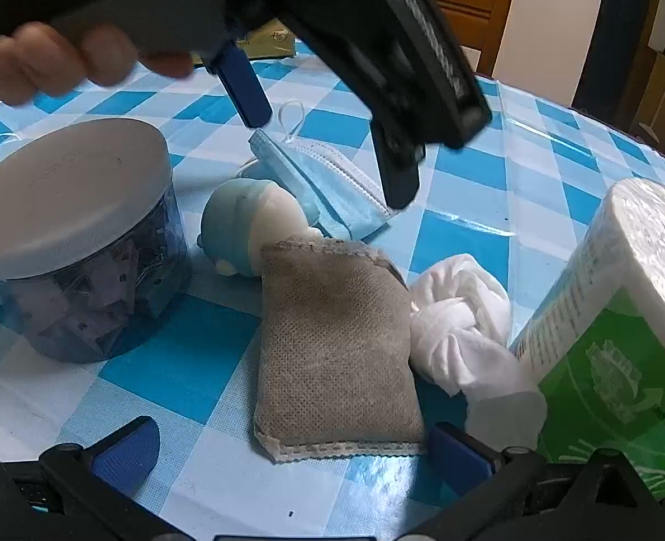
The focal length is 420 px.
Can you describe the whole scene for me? A table with a blue and white checked cover holds a greyish-brown fabric pouch, a pale blue and white toy-like object, a blue face mask and a crumpled white bundle. A clear jar with a white lid stands on the left, and a green and white wrapped package is on the right. Black gripper parts with blue pads reach into view, and some fingers are visible at the top left.
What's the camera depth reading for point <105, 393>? 5.8 in
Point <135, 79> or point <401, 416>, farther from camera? point <135, 79>
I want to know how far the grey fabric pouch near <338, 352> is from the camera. 5.8 in
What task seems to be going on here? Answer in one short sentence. The open gripper seems to be lining up to pick up the fabric pouch.
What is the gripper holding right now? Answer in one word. Nothing
